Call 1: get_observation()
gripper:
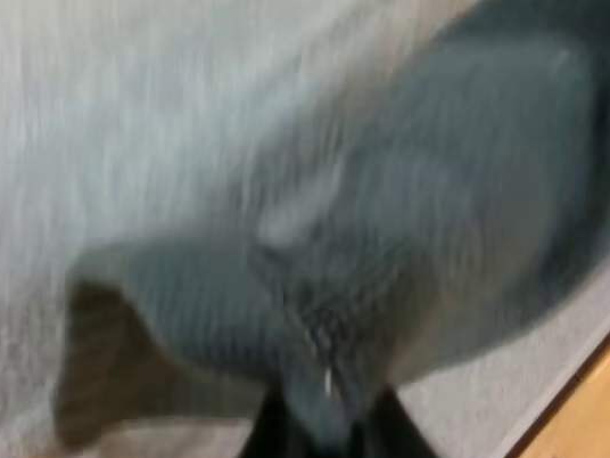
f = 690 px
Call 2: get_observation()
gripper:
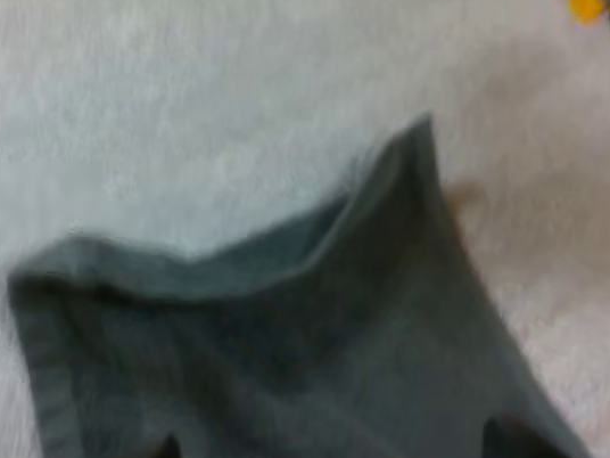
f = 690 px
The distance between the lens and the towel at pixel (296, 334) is 35 centimetres.
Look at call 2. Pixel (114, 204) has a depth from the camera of 33 centimetres.
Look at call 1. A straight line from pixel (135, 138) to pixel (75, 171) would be 3 centimetres long.
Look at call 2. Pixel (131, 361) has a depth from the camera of 31 centimetres.
